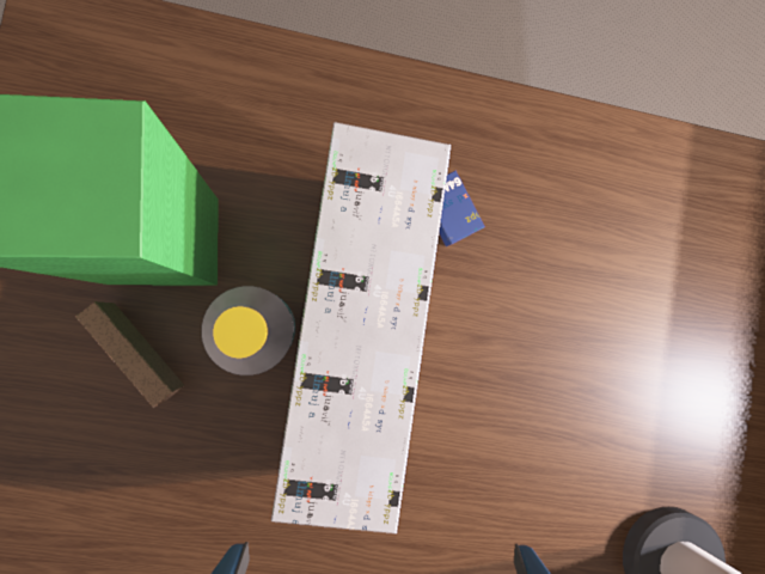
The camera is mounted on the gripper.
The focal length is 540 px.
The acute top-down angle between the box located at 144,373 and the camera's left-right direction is 50 degrees.
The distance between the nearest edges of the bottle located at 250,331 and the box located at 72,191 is 2.1 centimeters.
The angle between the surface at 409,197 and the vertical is 90 degrees.
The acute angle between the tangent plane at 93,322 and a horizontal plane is 0 degrees.
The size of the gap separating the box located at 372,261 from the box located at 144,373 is 8.8 centimeters.
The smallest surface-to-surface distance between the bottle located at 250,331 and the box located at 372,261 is 0.5 centimeters.
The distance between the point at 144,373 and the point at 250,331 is 13.9 centimeters.
